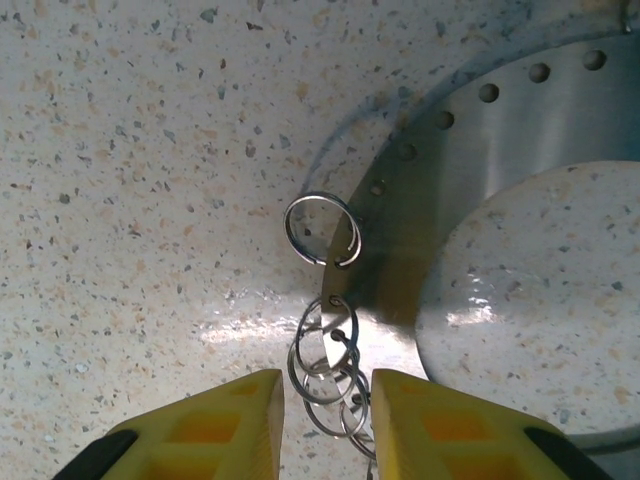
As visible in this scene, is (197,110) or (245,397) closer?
(245,397)

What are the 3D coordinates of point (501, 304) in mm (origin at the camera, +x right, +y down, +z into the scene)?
(50, 17, 109)

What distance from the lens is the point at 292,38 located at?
0.096 meters

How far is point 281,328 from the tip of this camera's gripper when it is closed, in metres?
0.033

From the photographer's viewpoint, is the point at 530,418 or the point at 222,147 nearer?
the point at 530,418

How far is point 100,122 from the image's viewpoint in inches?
4.35

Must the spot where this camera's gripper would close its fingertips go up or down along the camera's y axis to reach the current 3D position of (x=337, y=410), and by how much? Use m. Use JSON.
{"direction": "down", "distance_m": 0.020}

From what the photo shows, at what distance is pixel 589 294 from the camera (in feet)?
0.342

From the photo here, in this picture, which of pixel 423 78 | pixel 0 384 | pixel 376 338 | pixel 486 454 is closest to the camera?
pixel 486 454

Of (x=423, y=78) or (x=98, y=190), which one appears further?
(x=98, y=190)

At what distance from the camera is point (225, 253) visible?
4.61 inches

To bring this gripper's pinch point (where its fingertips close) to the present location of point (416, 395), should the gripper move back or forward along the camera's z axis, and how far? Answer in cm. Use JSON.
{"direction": "back", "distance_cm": 1.8}

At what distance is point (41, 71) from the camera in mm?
109

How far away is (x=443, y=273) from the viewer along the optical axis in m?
0.109

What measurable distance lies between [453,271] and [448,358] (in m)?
0.028

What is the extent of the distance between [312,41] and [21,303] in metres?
0.130

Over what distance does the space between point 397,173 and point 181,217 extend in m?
0.064

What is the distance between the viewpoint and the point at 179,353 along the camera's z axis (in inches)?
5.16

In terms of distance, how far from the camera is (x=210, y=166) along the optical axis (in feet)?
0.360

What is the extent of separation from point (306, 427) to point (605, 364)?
0.304 ft

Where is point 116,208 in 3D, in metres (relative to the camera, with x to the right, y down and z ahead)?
(-0.062, -0.011, 0.118)

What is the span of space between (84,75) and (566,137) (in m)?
0.127

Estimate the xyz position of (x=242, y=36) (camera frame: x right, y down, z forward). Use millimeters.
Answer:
(-20, -52, 98)

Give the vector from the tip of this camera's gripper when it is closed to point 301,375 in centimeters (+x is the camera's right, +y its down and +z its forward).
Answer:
(-0.8, 0.8, 3.4)

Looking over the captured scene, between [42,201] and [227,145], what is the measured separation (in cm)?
6.5

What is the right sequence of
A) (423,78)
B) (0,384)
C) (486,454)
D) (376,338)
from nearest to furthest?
(486,454) → (423,78) → (376,338) → (0,384)

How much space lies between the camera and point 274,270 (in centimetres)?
11.6
